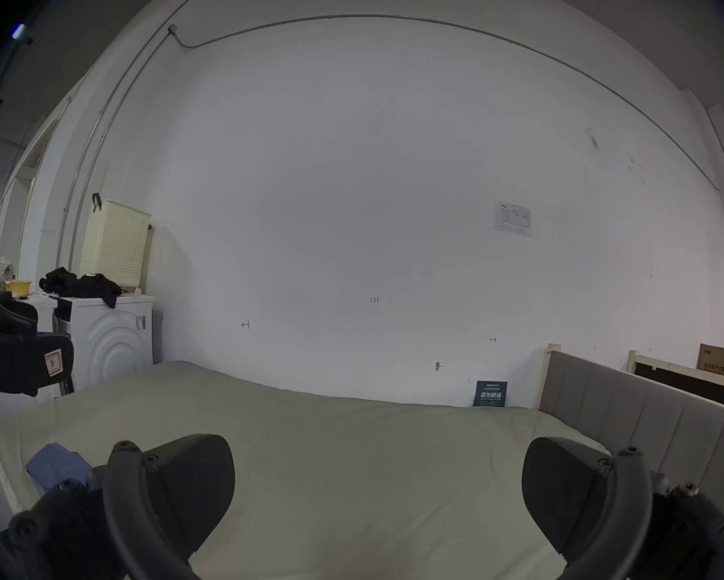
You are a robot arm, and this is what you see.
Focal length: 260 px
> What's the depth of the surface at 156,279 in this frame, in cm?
I'd estimate 130.3 cm.
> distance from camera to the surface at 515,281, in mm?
Roughly 1165 mm from the viewpoint.
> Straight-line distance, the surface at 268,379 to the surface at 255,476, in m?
I get 0.757 m.
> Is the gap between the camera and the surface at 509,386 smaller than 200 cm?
Yes.
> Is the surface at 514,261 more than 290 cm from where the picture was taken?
No.
